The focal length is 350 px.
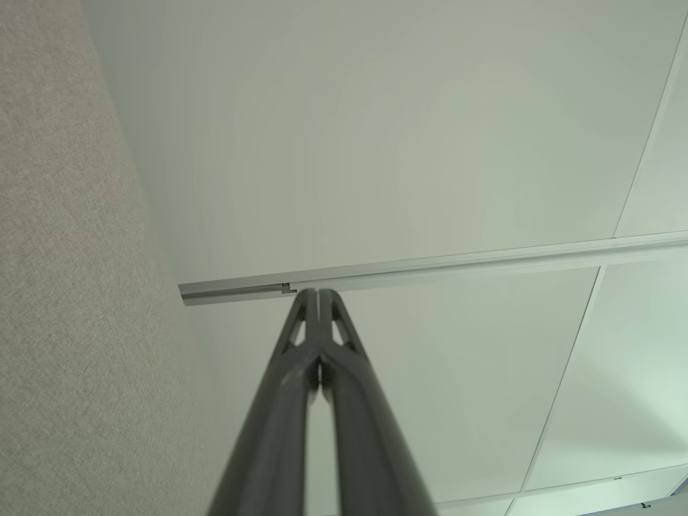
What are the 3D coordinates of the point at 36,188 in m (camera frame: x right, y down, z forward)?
(-0.189, -0.044, 0.203)

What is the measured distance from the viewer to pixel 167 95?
1.929 ft

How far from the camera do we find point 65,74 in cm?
25.8

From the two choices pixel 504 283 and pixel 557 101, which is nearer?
pixel 557 101

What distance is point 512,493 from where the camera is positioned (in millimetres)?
1224

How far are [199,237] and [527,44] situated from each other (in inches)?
27.34

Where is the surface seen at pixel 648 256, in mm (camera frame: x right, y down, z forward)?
(690, -4, 806)

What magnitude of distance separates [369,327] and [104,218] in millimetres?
679

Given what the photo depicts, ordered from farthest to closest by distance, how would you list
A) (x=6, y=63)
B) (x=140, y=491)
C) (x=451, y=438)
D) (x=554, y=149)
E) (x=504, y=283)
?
(x=451, y=438) → (x=504, y=283) → (x=554, y=149) → (x=140, y=491) → (x=6, y=63)

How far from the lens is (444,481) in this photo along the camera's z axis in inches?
43.44

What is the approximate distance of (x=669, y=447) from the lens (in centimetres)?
117.0

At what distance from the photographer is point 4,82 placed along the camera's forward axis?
190 mm

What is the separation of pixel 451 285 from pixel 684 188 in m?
0.555

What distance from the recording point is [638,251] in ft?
2.642

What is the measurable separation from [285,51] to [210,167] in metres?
0.239

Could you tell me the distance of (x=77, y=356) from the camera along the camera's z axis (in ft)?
0.706

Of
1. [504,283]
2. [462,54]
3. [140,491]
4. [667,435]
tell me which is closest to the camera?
[140,491]

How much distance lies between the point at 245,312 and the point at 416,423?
587 millimetres

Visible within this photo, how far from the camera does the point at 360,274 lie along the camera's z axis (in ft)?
2.616

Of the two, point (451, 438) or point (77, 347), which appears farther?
point (451, 438)

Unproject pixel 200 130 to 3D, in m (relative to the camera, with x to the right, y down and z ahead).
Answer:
(-0.257, -0.228, 0.621)

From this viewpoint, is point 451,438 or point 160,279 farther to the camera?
point 451,438

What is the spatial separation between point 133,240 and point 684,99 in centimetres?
97.0
